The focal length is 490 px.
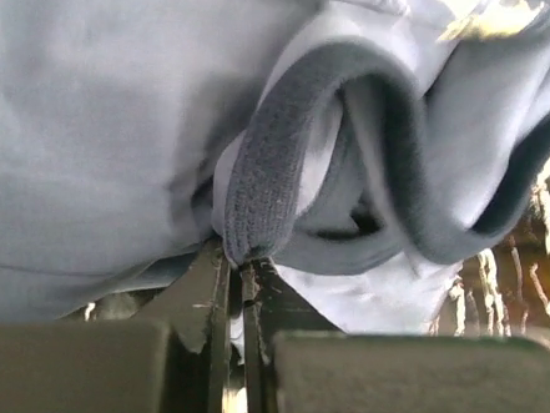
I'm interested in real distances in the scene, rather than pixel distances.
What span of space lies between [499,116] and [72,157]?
15.5 cm

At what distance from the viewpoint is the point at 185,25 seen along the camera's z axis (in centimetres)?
16.5

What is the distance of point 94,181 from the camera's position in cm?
17.0

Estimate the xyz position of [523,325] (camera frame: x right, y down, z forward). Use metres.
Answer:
(0.196, 0.093, 0.398)

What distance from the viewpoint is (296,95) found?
0.437 feet

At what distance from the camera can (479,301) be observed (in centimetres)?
36.0

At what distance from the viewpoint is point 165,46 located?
166 millimetres

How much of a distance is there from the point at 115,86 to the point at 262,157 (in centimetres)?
7.2

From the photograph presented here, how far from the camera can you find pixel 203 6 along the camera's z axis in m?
0.16

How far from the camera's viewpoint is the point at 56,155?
16.4 cm

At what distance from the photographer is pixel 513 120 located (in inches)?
7.20

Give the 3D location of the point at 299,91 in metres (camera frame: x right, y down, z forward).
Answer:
(0.007, -0.032, 0.134)

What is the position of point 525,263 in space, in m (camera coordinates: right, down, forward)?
(0.208, 0.047, 0.416)

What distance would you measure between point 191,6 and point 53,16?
4.7cm

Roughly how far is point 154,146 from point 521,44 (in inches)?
5.57

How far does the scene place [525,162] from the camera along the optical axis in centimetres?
20.3

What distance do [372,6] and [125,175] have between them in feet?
0.35
